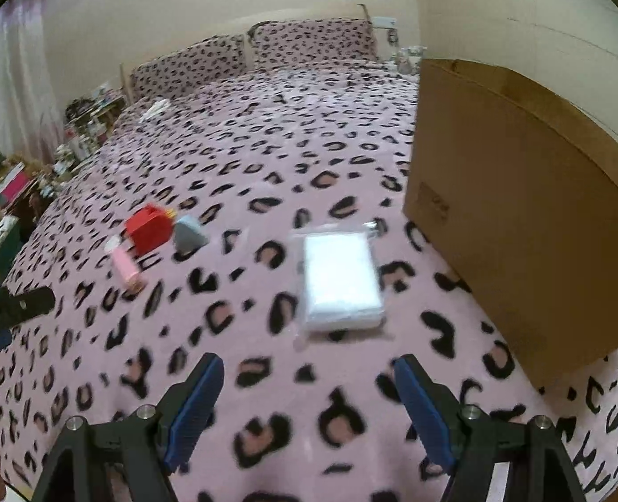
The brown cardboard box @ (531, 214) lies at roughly 5.0 in from the camera.
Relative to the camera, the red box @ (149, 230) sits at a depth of 11.6 in.
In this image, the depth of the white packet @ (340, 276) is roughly 8.3 in.
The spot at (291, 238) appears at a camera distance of 11.0 in.
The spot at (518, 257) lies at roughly 5.9 in from the camera.
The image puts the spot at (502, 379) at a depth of 6.3 in.
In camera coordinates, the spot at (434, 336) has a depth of 7.6 in.
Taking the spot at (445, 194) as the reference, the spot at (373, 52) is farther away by 44.8 in.
